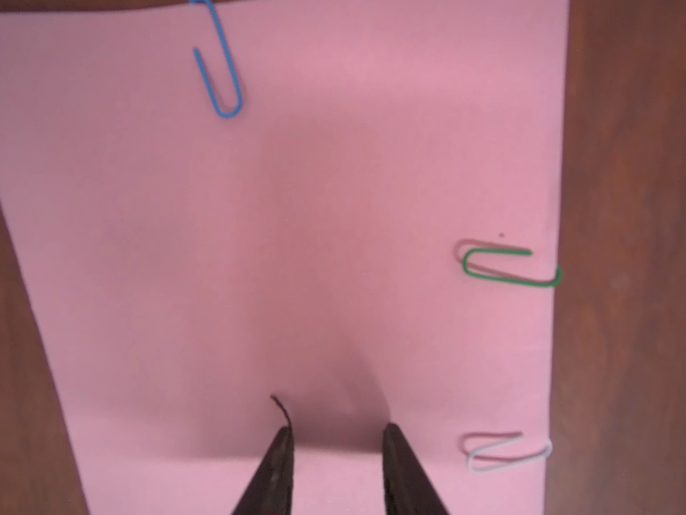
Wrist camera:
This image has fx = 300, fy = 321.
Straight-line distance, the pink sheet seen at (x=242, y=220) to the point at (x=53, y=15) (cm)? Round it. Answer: about 7 cm
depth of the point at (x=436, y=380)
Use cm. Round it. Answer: about 9 cm
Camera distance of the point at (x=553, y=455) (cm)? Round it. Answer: about 10 cm
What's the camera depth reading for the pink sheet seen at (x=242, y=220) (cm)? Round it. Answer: about 9 cm
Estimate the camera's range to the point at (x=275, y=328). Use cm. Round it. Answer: about 9 cm
